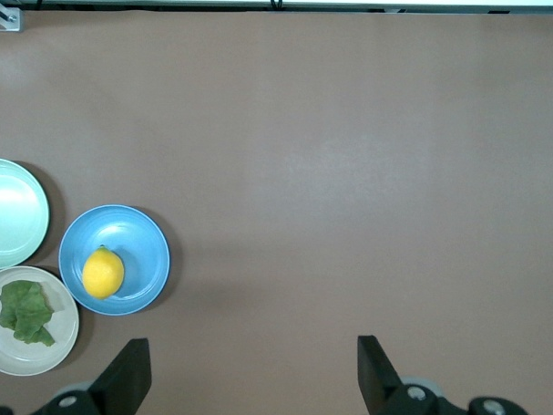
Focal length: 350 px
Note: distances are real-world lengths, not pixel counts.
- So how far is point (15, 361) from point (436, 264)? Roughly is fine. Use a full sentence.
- The distance of point (15, 361) from point (436, 264) is about 31 in.
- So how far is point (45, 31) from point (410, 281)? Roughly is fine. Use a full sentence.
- The distance of point (45, 31) from point (410, 281) is about 32 in.
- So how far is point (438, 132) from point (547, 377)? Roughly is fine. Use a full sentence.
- The distance of point (438, 132) from point (547, 377) is about 19 in.
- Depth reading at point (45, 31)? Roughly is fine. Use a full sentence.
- The depth of point (45, 31) is 26 in.
